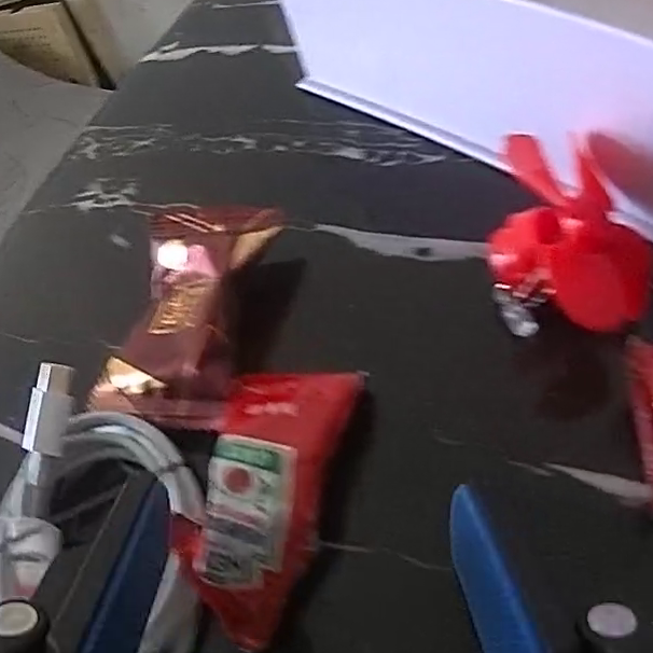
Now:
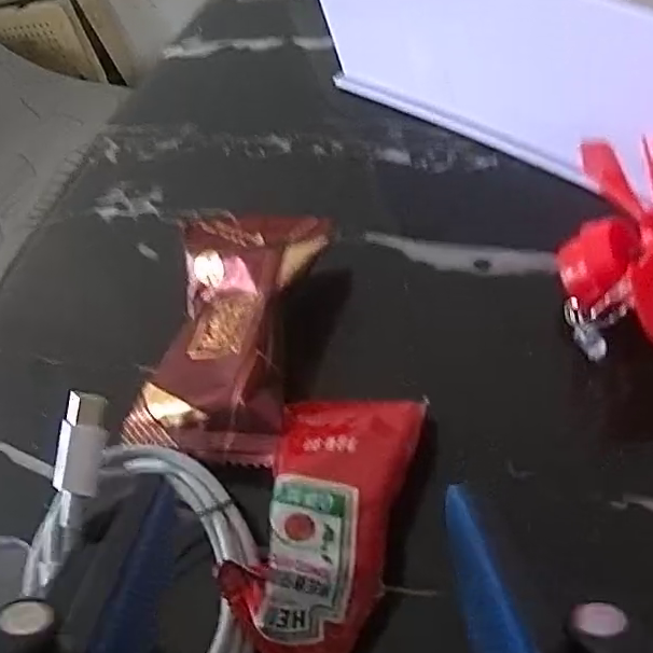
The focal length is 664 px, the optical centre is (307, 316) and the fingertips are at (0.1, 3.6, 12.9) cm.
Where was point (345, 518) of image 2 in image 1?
[280, 474]
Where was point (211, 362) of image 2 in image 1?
[170, 337]
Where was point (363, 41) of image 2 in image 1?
[323, 46]
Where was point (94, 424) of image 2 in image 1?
[62, 390]
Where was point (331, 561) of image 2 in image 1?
[266, 512]
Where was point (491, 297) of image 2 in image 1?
[431, 281]
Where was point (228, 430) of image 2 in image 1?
[182, 397]
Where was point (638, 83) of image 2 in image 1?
[581, 86]
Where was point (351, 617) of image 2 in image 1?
[287, 567]
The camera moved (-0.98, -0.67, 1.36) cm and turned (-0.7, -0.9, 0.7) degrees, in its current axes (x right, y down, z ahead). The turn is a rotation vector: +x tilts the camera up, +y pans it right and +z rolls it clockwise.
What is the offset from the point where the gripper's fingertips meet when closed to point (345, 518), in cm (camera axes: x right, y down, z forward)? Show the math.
In image 1: (280, 474)
Lens distortion: small
With the camera's turn undone = (280, 474) rotated by (0.7, 0.9, -0.7) degrees = (292, 466)
Shift in x = 292 − 345 = -53 px
Pixels from centre = 292 − 307 = -15 px
Depth = (focal length × move right − pixels from centre × move ahead) ÷ shift = (664 × (-0.98) − (-15) × 1.36) ÷ (-53) = (-650.72 − (-20.4)) ÷ (-53) = -630.32 ÷ (-53) = 11.9 cm
Right of the camera ≈ 0.7 cm
Down from the camera ≈ 3.8 cm
Offset = (right, down, depth) − fingertips = (0.7, 3.8, 11.9) − (0.1, 3.6, 12.9) = (0.6, 0.2, -1.0) cm
Is that point where the fingertips would close? yes
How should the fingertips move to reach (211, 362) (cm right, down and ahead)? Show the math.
In image 1: (170, 337)
Lens distortion: small
With the camera's turn undone = (170, 337) rotated by (0.7, 0.9, -0.7) degrees = (181, 330)
Shift in y = 330 − 362 = -32 px
Pixels from centre = 330 − 316 = 14 px
Depth = (focal length × move down − pixels from centre × move ahead) ÷ shift = (664 × (-0.67) − 14 × 1.36) ÷ (-32) = (-444.88 − 19.04) ÷ (-32) = -463.92 ÷ (-32) = 14.5 cm
Right of the camera = (x − centre x) × depth ÷ focal length = (211 − 307) × 14.5 ÷ 664 = -2.1 cm
Down from the camera = (y − centre y) × depth ÷ focal length = (362 − 316) × 14.5 ÷ 664 = 1.0 cm
Offset = (right, down, depth) − fingertips = (-2.1, 1.0, 14.5) − (0.1, 3.6, 12.9) = (-2.2, -2.6, 1.6) cm
Is that point where the fingertips would close? no
